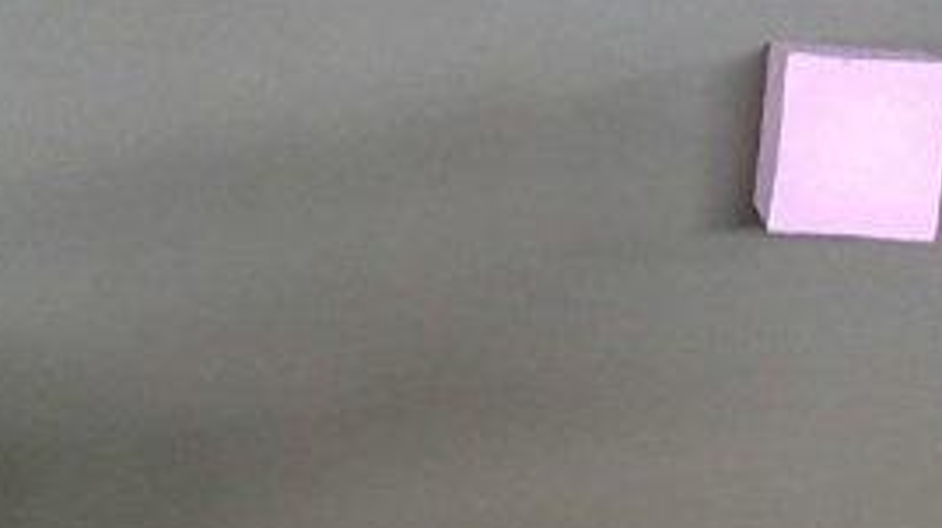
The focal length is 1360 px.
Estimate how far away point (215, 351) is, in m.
0.553
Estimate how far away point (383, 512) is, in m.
0.572
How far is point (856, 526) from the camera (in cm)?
56.9
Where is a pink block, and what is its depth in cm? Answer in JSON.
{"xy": [852, 159], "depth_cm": 46.6}
